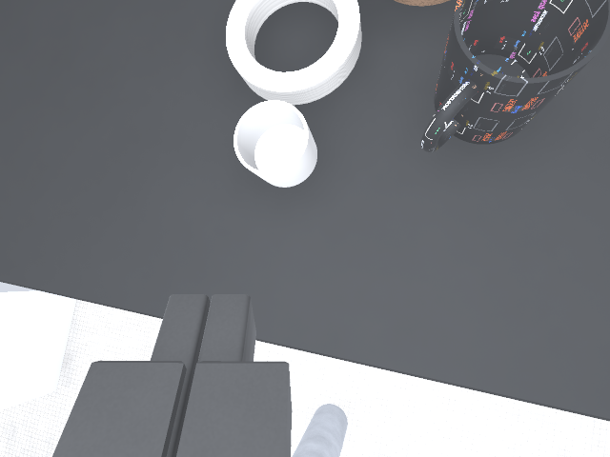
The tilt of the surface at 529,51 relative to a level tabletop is 89 deg.
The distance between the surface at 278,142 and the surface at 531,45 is 19.0 cm.
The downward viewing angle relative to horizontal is 77 deg.
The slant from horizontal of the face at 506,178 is 0 deg.
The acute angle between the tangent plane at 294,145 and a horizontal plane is 0 deg.
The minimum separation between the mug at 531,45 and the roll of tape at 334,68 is 6.6 cm.
